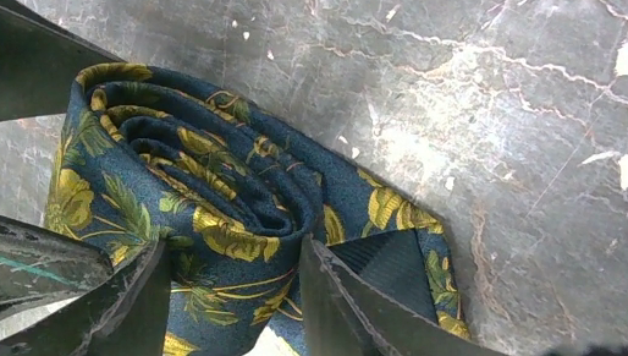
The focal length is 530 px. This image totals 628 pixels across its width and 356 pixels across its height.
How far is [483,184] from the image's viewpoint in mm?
155

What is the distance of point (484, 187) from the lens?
155 mm

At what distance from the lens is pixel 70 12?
0.25 meters

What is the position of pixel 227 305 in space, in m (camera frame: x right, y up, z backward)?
(-0.024, -0.036, -0.146)

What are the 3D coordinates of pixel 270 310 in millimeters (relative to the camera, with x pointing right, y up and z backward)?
(-13, -39, -156)

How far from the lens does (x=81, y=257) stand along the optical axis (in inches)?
5.17

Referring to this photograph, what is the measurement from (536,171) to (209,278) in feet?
0.30

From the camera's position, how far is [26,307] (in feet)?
0.46

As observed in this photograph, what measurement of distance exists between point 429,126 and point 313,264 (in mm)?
61

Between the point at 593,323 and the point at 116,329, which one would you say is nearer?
the point at 116,329

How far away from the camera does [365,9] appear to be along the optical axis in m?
0.17

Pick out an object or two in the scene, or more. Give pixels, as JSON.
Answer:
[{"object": "rolled tie", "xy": [214, 158]}]

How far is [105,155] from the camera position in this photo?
0.14m

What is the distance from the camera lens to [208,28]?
7.99 inches

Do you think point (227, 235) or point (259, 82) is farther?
point (259, 82)

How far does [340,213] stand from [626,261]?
0.07 m

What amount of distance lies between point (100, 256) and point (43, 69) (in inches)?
3.68

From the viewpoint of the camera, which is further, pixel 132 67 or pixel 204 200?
pixel 132 67
